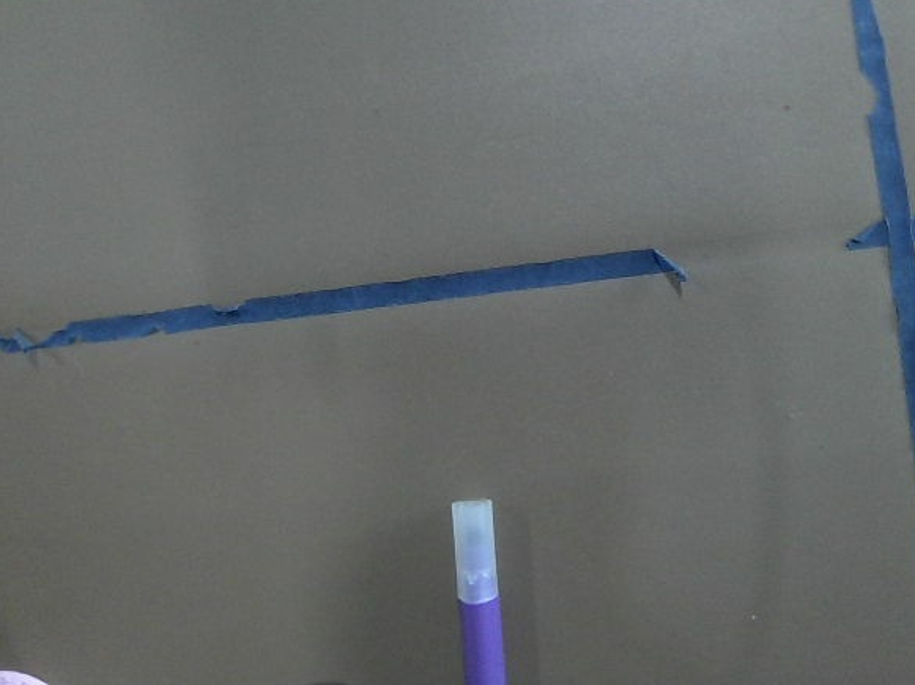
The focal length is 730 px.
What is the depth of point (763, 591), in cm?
27.4
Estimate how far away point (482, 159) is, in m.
0.294
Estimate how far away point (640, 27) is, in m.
0.289
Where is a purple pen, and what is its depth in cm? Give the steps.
Pixel: (473, 515)
Edges: (459, 594), (498, 591)
Size in the image = √((498 − 459)² + (594 − 591)²) = 39 px
Actual size ≈ 1.5 cm
Depth = focal length × actual size / size in the image = 730 × 1.5 / 39 = 28.1 cm
